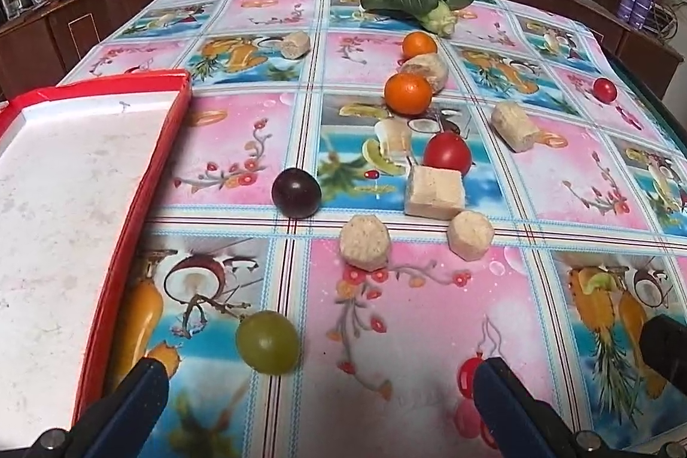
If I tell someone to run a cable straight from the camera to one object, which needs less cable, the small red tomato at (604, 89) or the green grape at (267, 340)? The green grape.
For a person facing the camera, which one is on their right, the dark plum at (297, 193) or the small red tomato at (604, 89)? The dark plum.
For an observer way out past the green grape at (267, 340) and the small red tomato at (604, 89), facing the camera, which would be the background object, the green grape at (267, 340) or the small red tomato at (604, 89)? The green grape.
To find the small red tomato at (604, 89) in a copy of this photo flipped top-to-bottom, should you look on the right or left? Right.
